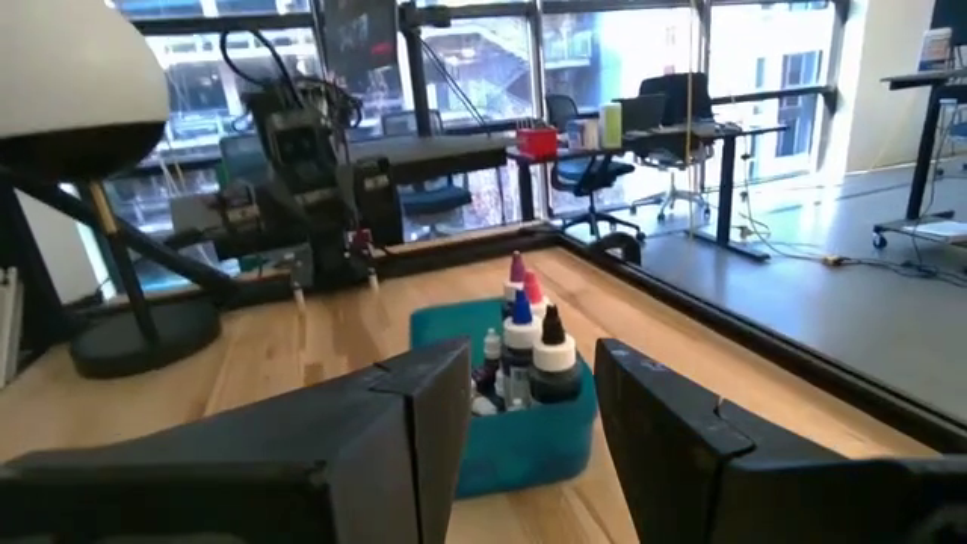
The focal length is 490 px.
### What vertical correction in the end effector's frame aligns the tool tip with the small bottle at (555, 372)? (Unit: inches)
down: 4.4 inches

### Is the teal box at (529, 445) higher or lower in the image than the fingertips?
lower

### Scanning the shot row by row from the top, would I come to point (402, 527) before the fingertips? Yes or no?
no

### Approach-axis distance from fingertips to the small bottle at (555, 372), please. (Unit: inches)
~6.8 inches

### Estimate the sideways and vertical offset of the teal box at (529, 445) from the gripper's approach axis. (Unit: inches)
right: 0.5 inches, down: 6.1 inches

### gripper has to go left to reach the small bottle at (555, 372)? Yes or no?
no

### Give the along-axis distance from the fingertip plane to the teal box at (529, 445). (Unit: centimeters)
~15.8 centimeters

